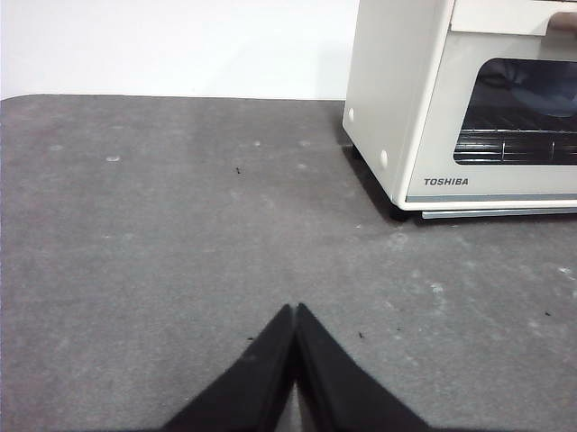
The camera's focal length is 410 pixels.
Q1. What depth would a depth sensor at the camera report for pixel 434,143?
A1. 0.340 meters.

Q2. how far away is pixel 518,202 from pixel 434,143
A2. 0.116 meters.

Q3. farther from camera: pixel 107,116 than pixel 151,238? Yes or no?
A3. Yes.

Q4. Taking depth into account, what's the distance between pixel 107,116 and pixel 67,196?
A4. 0.231 meters.

